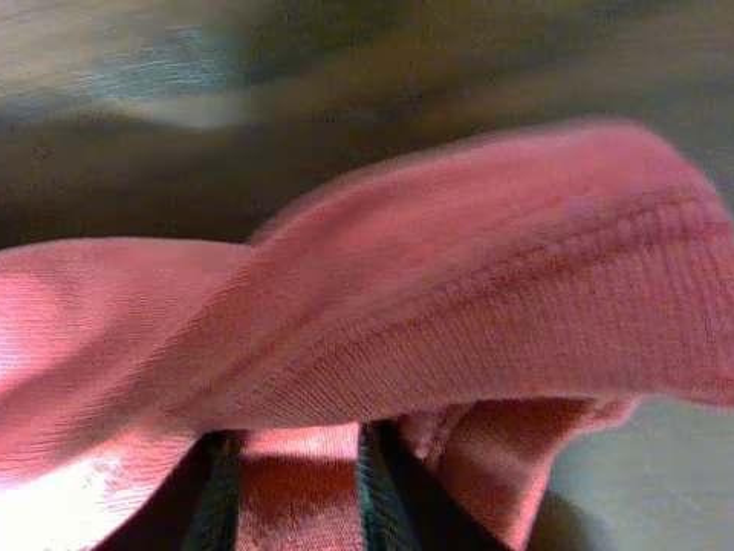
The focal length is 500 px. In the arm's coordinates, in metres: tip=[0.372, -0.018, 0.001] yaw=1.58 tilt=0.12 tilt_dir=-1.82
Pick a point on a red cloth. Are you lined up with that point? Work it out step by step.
Red cloth: at (505, 285)
Where the gripper would land: (295, 447)
Offset right in the picture ≈ 0.032 m
Offset up in the picture ≈ 0.039 m
Picture right, in the arm's axes = (cos(yaw), sin(yaw)) = (cos(1.58), sin(1.58)) = (-0.009, 1.000)
Picture up, in the arm's axes = (-sin(yaw), cos(yaw)) = (-1.000, -0.009)
Move = offset right × picture right + offset up × picture up = 0.032 × (-0.009, 1.000) + 0.039 × (-1.000, -0.009) = (-0.039, 0.032) m
Target = tip + move = (0.372, -0.018) + (-0.039, 0.032) = (0.333, 0.014) m
Length of the move = √((-0.039)² + 0.032²) = 0.050 m
Lined up (within 0.02 m)? 0.050 ≥ 0.02, so no
